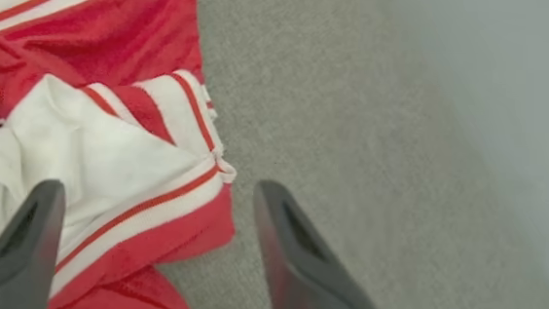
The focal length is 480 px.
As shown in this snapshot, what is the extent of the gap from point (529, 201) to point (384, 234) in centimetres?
30.2

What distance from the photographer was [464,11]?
475mm

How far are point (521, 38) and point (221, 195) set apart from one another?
356 mm

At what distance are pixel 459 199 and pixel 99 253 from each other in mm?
248

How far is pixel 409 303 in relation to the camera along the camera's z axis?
0.961 feet

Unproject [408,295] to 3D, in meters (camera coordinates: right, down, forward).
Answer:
(0.073, 0.080, 0.294)

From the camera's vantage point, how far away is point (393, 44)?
0.33 m

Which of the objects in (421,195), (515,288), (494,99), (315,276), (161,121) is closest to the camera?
(315,276)

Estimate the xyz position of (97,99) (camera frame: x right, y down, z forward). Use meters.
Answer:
(-0.063, -0.020, 0.163)

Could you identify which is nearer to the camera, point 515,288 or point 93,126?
point 93,126

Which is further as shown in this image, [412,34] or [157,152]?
[412,34]

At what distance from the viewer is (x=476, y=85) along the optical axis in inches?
19.92

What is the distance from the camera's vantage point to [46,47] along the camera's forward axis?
183 mm

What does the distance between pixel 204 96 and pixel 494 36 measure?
1.142 ft

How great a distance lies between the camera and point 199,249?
206 mm

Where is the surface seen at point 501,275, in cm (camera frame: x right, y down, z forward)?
(14.3, 7.9, 34.9)

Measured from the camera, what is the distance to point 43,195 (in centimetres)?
9.2

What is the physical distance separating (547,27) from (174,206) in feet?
1.24

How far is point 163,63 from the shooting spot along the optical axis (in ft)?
0.72

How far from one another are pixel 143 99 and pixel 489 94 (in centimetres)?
40.4

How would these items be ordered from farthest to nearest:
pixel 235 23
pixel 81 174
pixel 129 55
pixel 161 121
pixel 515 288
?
pixel 515 288 > pixel 235 23 > pixel 129 55 > pixel 161 121 > pixel 81 174

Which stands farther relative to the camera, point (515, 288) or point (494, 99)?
point (494, 99)

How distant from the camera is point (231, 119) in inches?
9.79
